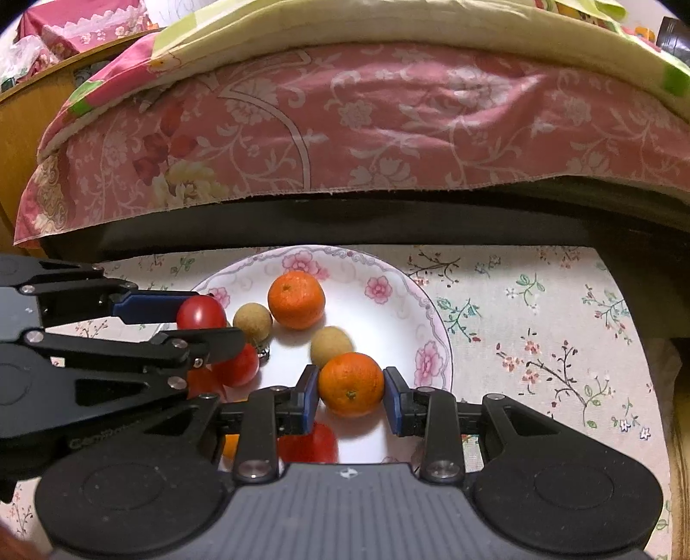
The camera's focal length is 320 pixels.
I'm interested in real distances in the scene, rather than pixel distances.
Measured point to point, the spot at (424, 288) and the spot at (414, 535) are 7.8 inches apart.
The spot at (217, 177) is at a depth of 9.3 inches.
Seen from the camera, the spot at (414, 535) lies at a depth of 1.6 inches.
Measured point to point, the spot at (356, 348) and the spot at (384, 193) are 4.5 inches apart.
